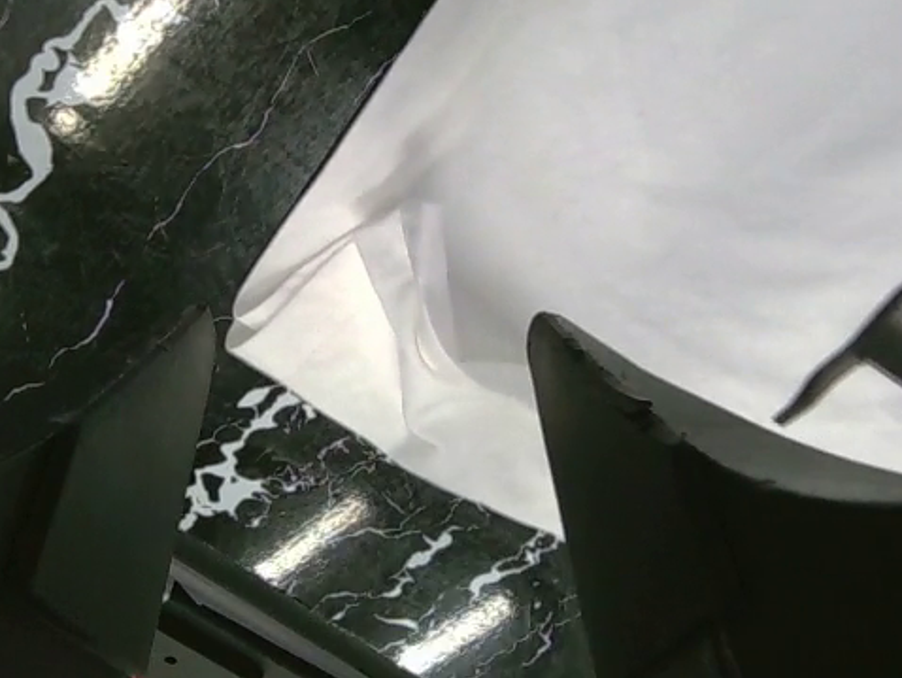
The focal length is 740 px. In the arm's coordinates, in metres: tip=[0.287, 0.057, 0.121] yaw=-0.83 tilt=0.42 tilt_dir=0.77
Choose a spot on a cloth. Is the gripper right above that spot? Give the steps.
Cloth: pixel (676, 121)
Where the gripper would land: (378, 152)
Error right in the picture ~ 0.098 m
Error up in the picture ~ 0.012 m
Picture right, in the arm's axes = (cos(yaw), sin(yaw)) = (cos(-0.83), sin(-0.83)) = (0.675, -0.738)
Picture up, in the arm's axes = (-sin(yaw), cos(yaw)) = (0.738, 0.675)
Move = error right * picture right + error up * picture up = 0.098 * (0.675, -0.738) + 0.012 * (0.738, 0.675) = (0.075, -0.064) m
New position = tip + move = (0.287, 0.057) + (0.075, -0.064) = (0.362, -0.007) m
Distance to move = sqrt(0.075**2 + (-0.064)**2) = 0.099 m
Lined up (within 0.02 m)? 0.099 >= 0.02, so no
